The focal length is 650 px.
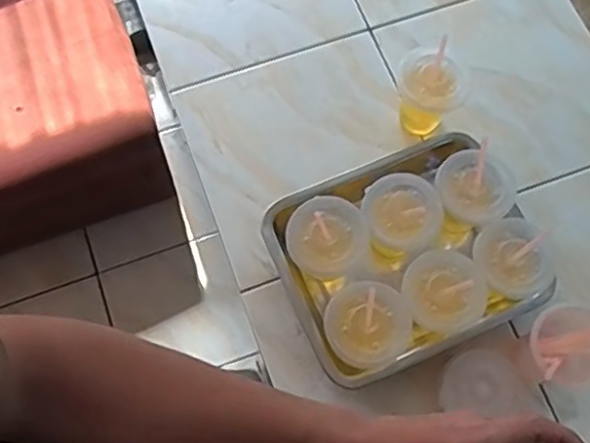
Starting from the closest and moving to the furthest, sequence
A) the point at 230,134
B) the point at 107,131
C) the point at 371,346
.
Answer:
1. the point at 371,346
2. the point at 230,134
3. the point at 107,131

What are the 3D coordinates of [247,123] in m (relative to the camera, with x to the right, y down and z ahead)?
(-0.065, -0.133, 0.882)

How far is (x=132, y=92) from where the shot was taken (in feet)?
4.144

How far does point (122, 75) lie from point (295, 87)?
1.672ft

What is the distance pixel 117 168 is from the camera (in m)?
1.273

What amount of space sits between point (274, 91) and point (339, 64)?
10.1 centimetres

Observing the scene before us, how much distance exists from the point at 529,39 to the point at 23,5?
0.981 meters

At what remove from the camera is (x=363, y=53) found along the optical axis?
92.5 centimetres

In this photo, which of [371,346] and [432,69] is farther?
[432,69]

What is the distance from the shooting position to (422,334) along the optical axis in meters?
0.784

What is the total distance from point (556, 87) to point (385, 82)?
9.49 inches

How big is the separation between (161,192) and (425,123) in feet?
2.651

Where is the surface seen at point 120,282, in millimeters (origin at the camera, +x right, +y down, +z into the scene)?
(-398, 139, 1485)

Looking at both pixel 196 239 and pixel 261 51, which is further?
pixel 196 239

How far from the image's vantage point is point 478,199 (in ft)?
2.496

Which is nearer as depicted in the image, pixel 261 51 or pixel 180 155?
pixel 261 51

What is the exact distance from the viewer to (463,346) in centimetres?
77.7

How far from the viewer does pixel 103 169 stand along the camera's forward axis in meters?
1.252

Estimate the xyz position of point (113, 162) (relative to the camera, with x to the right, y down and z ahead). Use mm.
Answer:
(-349, -113, 1252)

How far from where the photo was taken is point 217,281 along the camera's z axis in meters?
1.476

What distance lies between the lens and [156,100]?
171.1cm

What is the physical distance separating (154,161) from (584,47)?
0.821 m

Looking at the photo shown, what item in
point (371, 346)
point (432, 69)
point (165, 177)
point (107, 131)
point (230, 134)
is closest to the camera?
point (371, 346)
